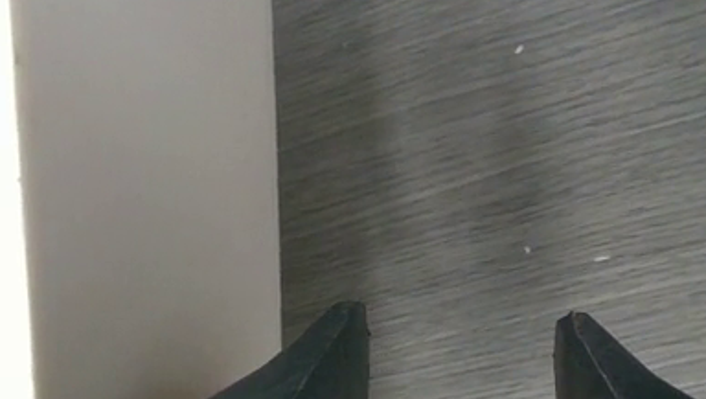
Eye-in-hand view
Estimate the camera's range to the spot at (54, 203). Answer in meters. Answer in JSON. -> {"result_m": 0.112}
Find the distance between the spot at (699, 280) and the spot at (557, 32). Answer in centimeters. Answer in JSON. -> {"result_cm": 8.1}
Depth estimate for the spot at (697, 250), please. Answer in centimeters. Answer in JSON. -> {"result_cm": 21.0}
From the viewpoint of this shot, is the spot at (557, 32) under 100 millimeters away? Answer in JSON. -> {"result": false}
